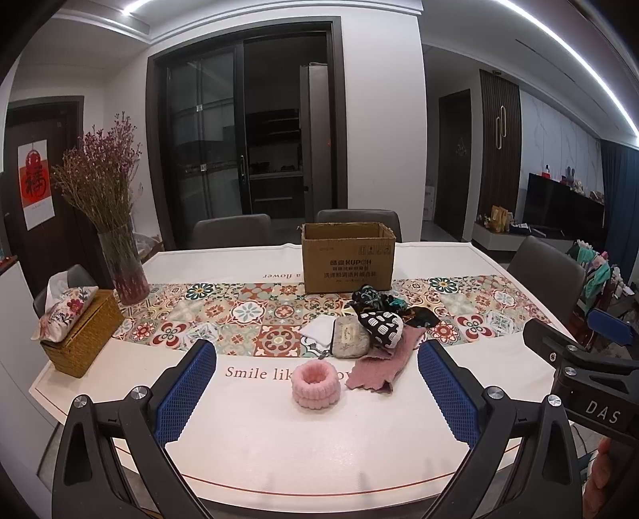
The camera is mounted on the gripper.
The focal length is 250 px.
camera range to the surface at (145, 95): 124 centimeters.
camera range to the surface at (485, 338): 46 centimeters.
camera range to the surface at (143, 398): 6 centimeters.
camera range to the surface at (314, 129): 168 centimeters.
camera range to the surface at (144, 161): 152 centimeters.
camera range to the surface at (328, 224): 72 centimeters.
